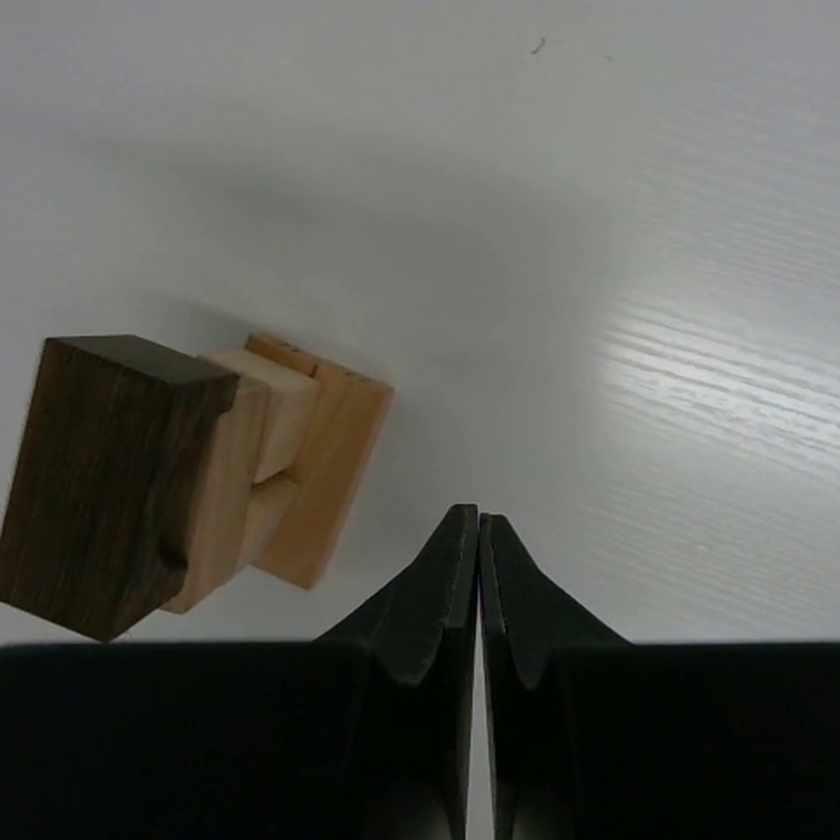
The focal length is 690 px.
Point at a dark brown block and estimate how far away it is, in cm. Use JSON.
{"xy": [125, 410], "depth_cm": 13.8}
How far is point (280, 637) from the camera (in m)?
0.253
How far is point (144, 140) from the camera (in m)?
0.231
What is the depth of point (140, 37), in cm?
22.6
